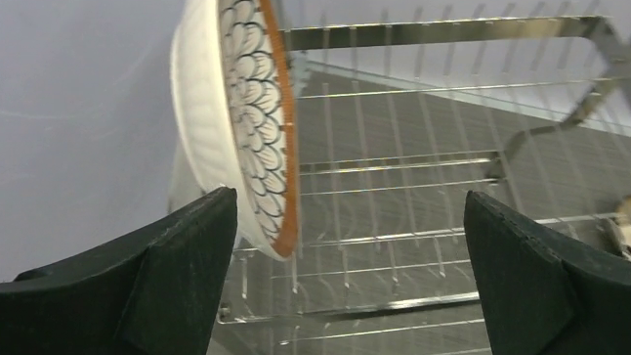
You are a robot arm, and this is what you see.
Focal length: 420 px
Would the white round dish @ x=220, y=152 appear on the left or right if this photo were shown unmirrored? Left.
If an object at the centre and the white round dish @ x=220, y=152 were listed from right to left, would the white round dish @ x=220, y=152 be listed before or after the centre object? After.
